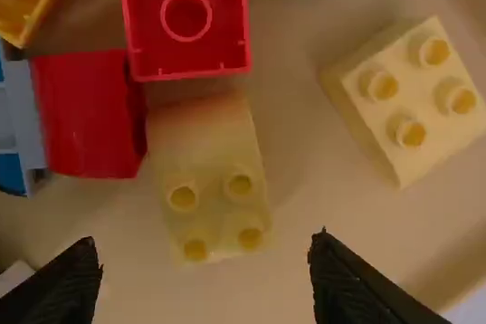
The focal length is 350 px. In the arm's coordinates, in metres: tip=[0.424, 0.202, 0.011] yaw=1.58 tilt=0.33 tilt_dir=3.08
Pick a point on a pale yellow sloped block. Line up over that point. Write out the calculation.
Pale yellow sloped block: at (210, 179)
Going straight down, the gripper lands at: (205, 240)
Offset right in the image ≈ 0.001 m
Offset up in the image ≈ 0.019 m
Image right, in the arm's axes = (cos(yaw), sin(yaw)) = (cos(1.58), sin(1.58)) = (-0.009, 1.000)
Image up, in the arm's axes = (-sin(yaw), cos(yaw)) = (-1.000, -0.009)
Move = offset right * image right + offset up * image up = 0.001 * (-0.009, 1.000) + 0.019 * (-1.000, -0.009) = (-0.019, 0.001) m
Goal = tip + move = (0.424, 0.202) + (-0.019, 0.001) = (0.405, 0.203) m
Length of the move = sqrt((-0.019)^2 + 0.001^2) = 0.019 m
Lined up already (within 0.02 m)? 0.019 < 0.02, so yes
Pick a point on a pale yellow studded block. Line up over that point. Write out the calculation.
Pale yellow studded block: at (405, 100)
Going straight down, the gripper lands at: (205, 240)
Offset right in the image ≈ 0.058 m
Offset up in the image ≈ 0.041 m
Image right, in the arm's axes = (cos(yaw), sin(yaw)) = (cos(1.58), sin(1.58)) = (-0.009, 1.000)
Image up, in the arm's axes = (-sin(yaw), cos(yaw)) = (-1.000, -0.009)
Move = offset right * image right + offset up * image up = 0.058 * (-0.009, 1.000) + 0.041 * (-1.000, -0.009) = (-0.042, 0.058) m
Goal = tip + move = (0.424, 0.202) + (-0.042, 0.058) = (0.382, 0.260) m
Length of the move = sqrt((-0.042)^2 + 0.058^2) = 0.072 m
Lined up already (within 0.02 m)? 0.072 >= 0.02, so no
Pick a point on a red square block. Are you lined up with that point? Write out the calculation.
Red square block: at (185, 14)
Going straight down, the gripper lands at: (205, 240)
Offset right in the image ≈ -0.004 m
Offset up in the image ≈ 0.065 m
Image right, in the arm's axes = (cos(yaw), sin(yaw)) = (cos(1.58), sin(1.58)) = (-0.009, 1.000)
Image up, in the arm's axes = (-sin(yaw), cos(yaw)) = (-1.000, -0.009)
Move = offset right * image right + offset up * image up = -0.004 * (-0.009, 1.000) + 0.065 * (-1.000, -0.009) = (-0.065, -0.005) m
Goal = tip + move = (0.424, 0.202) + (-0.065, -0.005) = (0.359, 0.197) m
Length of the move = sqrt((-0.065)^2 + (-0.005)^2) = 0.065 m
Lined up (within 0.02 m)? 0.065 >= 0.02, so no
